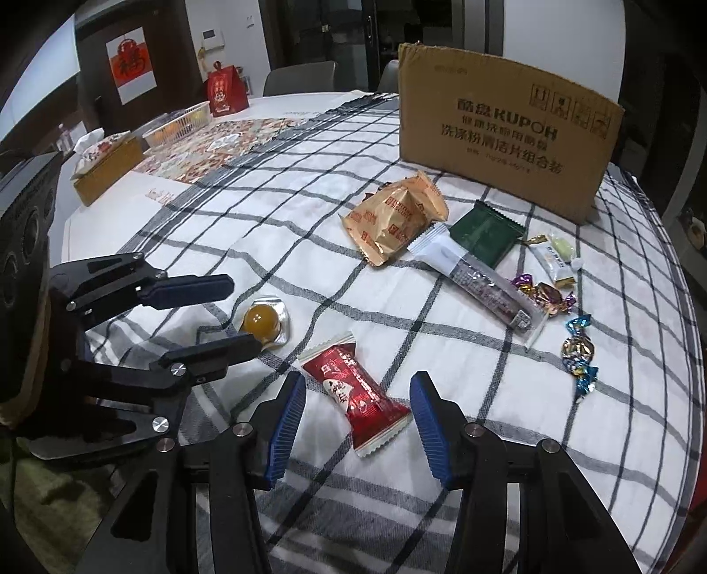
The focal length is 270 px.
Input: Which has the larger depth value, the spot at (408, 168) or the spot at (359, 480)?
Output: spot at (408, 168)
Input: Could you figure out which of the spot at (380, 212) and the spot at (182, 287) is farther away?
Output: spot at (380, 212)
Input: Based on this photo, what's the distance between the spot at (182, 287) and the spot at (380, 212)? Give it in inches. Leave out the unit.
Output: 5.7
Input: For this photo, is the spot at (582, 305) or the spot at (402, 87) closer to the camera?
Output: spot at (582, 305)
